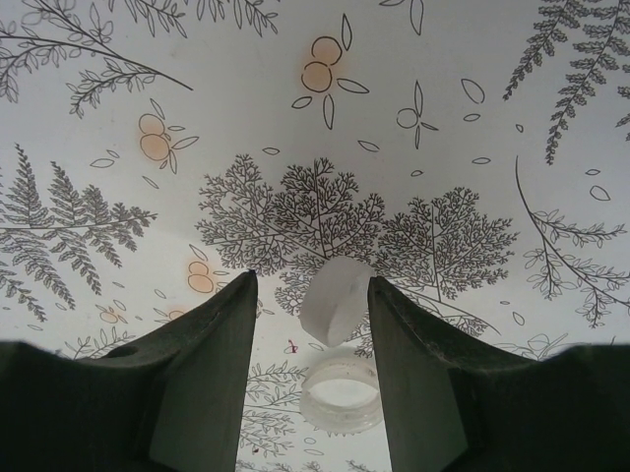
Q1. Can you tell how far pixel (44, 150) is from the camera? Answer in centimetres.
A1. Approximately 13.9 centimetres.

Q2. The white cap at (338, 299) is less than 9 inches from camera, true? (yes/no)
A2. Yes.

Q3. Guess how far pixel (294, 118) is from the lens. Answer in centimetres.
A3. That's 12.7 centimetres.

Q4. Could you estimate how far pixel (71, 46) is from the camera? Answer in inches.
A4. About 4.7 inches.

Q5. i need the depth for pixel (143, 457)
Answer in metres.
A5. Roughly 0.061 metres from the viewpoint.

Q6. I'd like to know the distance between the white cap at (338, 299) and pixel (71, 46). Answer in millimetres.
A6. Around 120 millimetres, point to point.

